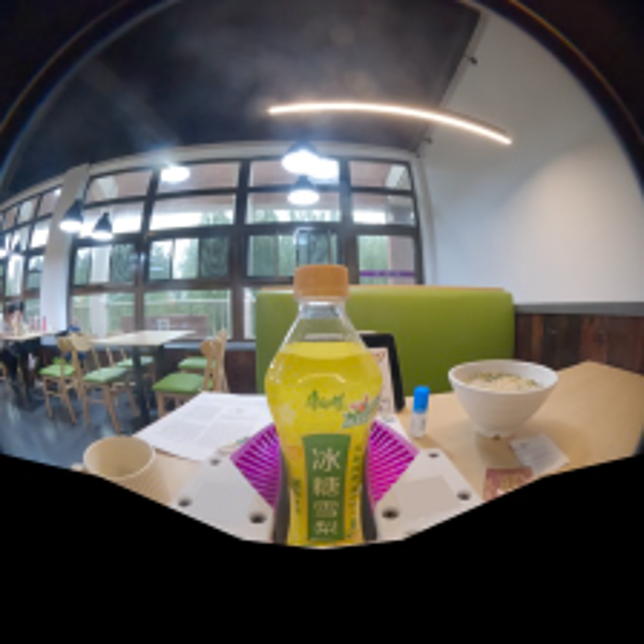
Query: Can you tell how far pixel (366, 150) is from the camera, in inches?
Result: Approx. 103.7 inches.
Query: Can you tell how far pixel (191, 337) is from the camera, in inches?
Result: Approx. 109.6 inches.
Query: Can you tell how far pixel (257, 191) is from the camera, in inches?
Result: Approx. 107.7 inches.
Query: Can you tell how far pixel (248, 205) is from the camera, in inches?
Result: Approx. 108.7 inches.
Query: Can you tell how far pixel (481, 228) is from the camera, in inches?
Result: Approx. 62.7 inches.
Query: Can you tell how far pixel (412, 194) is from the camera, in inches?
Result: Approx. 110.4 inches.
